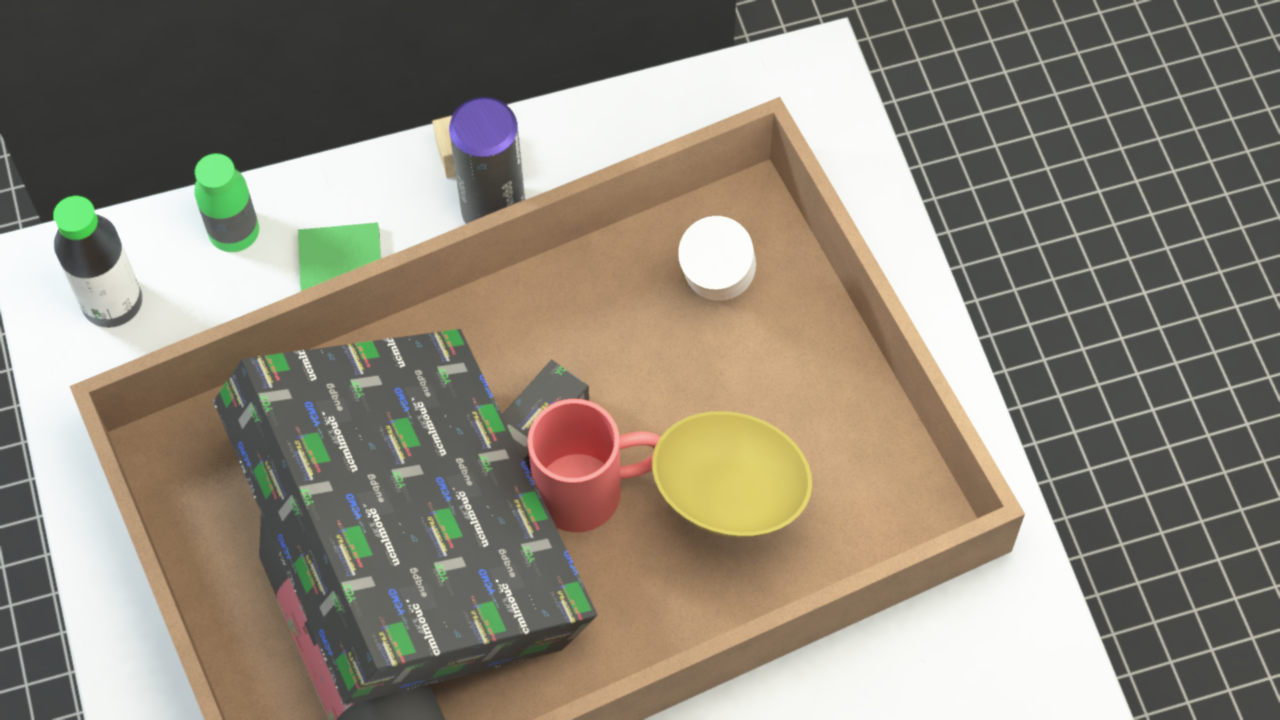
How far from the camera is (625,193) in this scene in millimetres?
1916

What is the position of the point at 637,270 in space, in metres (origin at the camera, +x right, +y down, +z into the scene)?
(-0.002, -0.072, 1.930)

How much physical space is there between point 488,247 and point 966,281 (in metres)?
0.884

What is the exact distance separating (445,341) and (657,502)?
204mm

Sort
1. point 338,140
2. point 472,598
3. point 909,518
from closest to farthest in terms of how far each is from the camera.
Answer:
point 472,598, point 909,518, point 338,140

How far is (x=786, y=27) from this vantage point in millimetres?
2783

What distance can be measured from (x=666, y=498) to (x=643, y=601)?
103mm

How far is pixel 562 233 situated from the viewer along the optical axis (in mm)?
1925

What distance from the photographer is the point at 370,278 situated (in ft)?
6.067

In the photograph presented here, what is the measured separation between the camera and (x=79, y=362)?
6.234 feet

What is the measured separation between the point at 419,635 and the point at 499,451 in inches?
7.26

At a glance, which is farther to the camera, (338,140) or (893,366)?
(338,140)

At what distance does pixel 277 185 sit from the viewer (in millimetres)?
1971

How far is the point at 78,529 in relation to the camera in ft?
6.026

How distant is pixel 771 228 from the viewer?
76.64 inches

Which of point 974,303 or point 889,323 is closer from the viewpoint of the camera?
point 889,323

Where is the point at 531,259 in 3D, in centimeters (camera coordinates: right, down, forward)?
(-8.8, -8.1, 193.5)
